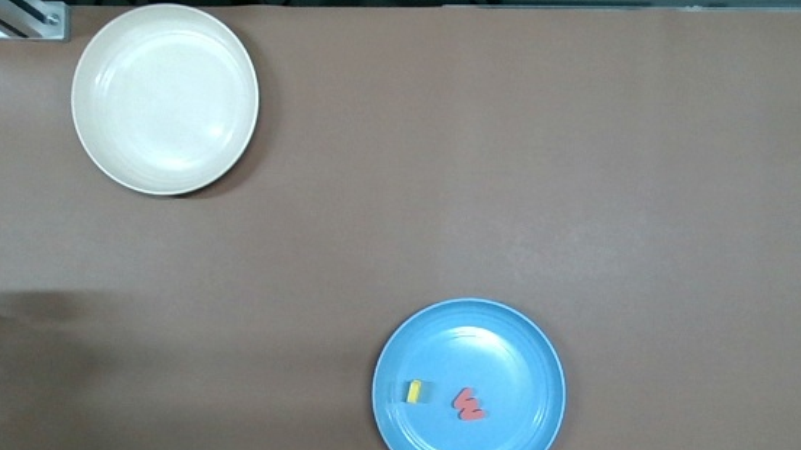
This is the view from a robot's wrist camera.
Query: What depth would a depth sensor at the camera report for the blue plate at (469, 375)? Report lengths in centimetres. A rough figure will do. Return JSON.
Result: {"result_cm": 59}
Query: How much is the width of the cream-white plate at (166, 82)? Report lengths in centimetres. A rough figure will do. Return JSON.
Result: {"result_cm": 20}
